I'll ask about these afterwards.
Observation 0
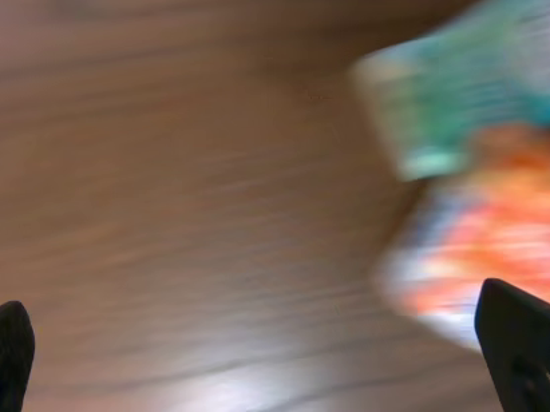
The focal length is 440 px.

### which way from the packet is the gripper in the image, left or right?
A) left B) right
A

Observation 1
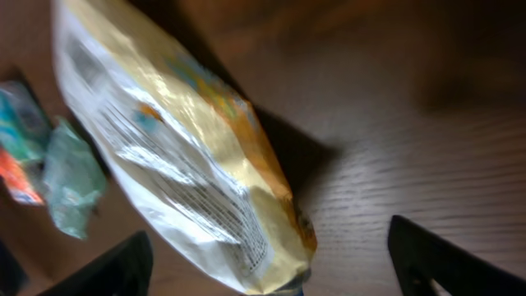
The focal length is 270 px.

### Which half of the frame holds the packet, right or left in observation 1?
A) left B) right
A

